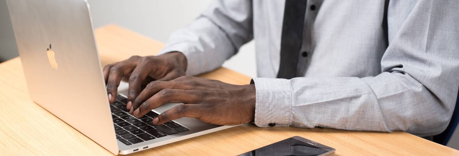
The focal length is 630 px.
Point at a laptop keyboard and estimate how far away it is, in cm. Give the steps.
Pixel: (139, 125)
Endpoints: (112, 117), (188, 130)
Size in the image = sqrt((188 - 112)**2 + (130 - 117)**2) = 77 px
Real size ~ 11.5 cm
Distance = focal length * real size / size in the image = 630 * 11.5 / 77 = 94.1 cm
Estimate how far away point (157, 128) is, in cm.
92.9
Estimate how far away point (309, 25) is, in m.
1.21
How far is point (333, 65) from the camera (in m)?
1.17
